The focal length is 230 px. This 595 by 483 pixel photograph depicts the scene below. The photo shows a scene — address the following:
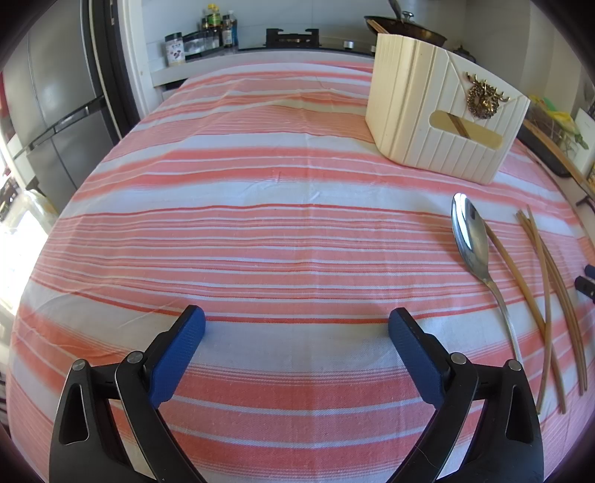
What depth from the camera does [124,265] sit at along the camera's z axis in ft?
0.42

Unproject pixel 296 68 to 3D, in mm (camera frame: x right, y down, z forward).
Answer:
(3, -419, 423)

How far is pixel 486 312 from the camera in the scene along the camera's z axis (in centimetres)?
10.9

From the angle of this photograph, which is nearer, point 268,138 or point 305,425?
point 305,425

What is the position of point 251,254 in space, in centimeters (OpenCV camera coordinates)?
(-2.6, 0.5, 13.4)

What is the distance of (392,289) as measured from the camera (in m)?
0.12

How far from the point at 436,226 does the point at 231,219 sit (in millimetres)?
150

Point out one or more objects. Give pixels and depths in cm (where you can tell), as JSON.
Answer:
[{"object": "steel spoon", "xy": [472, 237], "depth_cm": 12.8}, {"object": "cream ribbed holder box", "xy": [439, 119], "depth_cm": 15.1}, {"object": "fridge", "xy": [55, 111]}, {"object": "striped tablecloth", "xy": [260, 207], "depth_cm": 15.7}]

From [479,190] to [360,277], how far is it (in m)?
0.19

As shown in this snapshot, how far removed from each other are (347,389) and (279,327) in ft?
0.15

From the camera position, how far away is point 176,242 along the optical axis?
5.47 inches

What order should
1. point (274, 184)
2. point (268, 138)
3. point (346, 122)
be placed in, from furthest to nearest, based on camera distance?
1. point (346, 122)
2. point (268, 138)
3. point (274, 184)

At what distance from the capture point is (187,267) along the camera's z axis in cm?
12.8

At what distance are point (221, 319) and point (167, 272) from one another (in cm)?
4.8

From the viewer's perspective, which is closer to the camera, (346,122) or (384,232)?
(384,232)

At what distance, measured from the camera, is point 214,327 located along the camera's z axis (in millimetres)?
108

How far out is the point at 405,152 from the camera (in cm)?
18.8

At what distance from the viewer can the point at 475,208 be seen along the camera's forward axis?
135 mm
